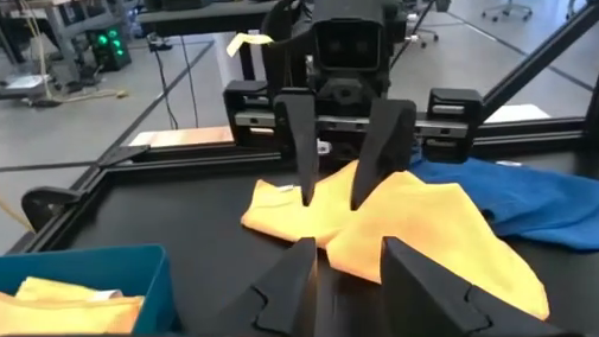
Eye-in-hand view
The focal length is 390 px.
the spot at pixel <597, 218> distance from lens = 15.2 inches
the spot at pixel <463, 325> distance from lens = 2.3 inches
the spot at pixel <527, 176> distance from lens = 17.4 inches
